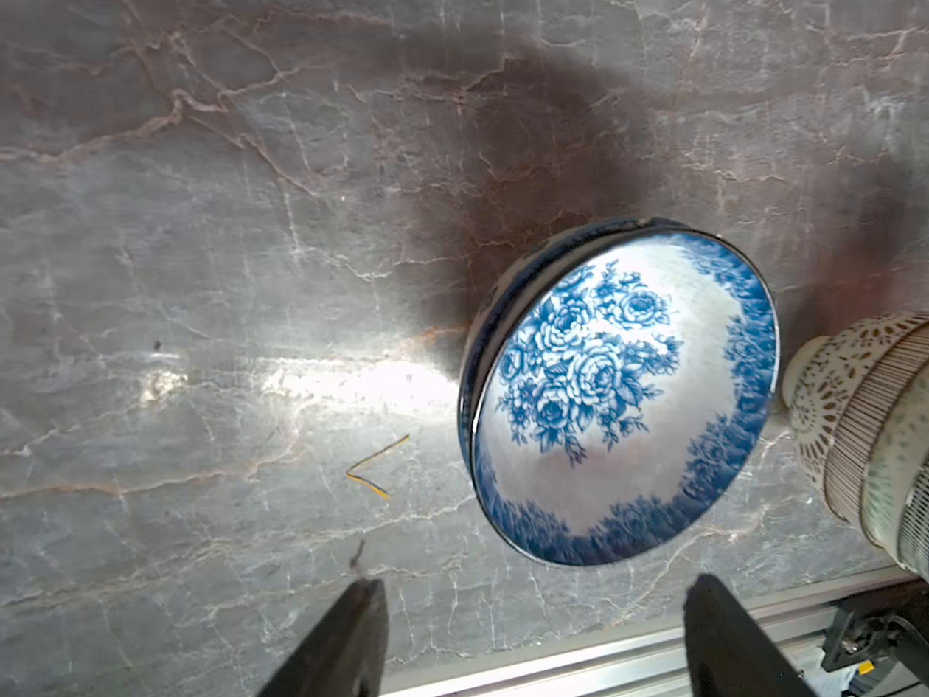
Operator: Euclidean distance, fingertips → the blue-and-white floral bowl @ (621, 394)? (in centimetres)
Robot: 13.2
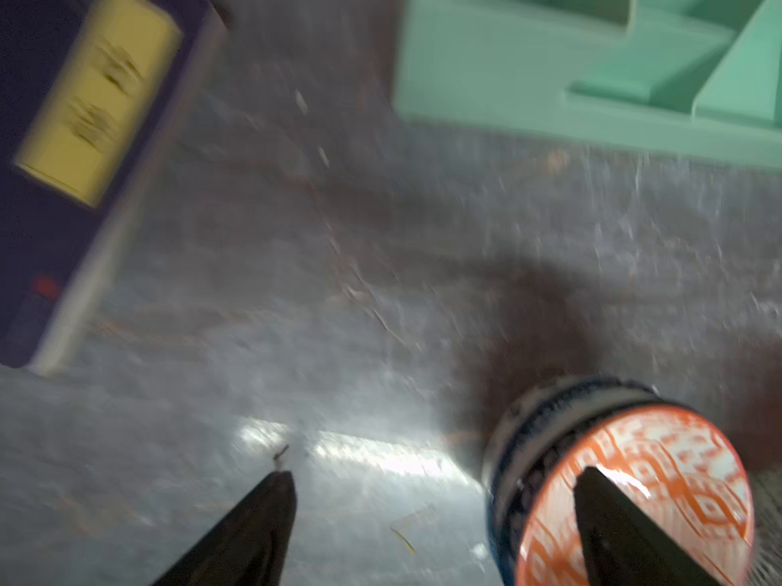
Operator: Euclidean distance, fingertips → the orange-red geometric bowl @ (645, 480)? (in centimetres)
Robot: 10.8
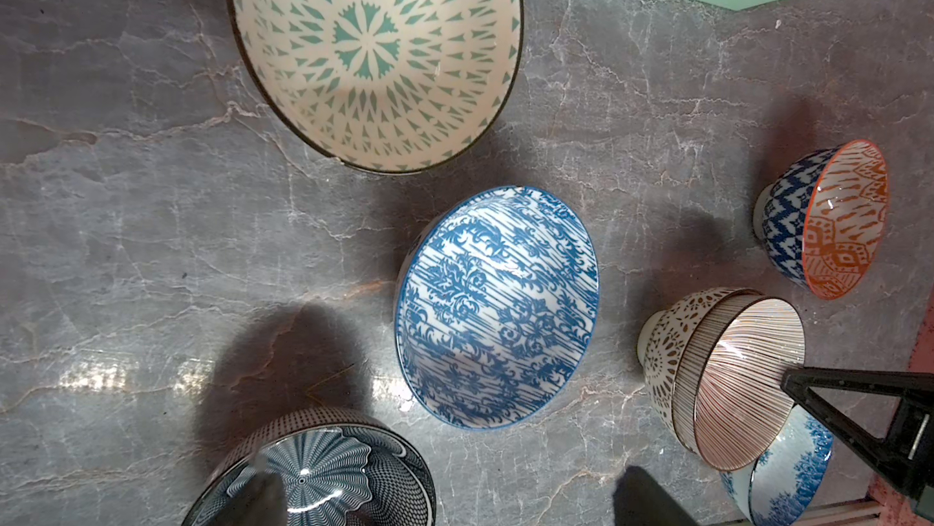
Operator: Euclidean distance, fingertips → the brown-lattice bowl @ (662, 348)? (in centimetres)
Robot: 24.3
